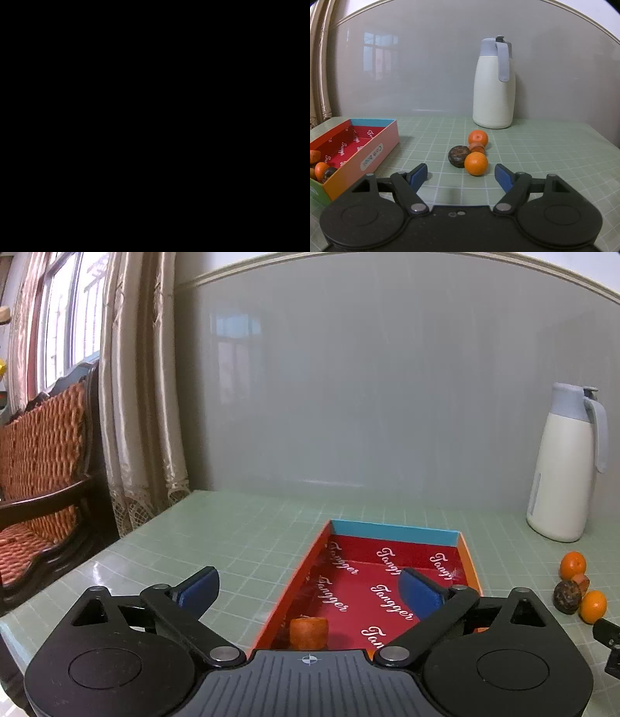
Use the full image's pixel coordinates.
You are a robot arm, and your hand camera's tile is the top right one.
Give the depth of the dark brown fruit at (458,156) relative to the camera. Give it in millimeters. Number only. 240
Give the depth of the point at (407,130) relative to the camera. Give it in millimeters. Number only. 385
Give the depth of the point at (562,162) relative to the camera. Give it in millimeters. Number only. 243
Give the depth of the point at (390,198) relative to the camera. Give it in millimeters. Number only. 159
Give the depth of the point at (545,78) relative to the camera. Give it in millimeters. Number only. 438
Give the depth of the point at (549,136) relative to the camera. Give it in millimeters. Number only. 360
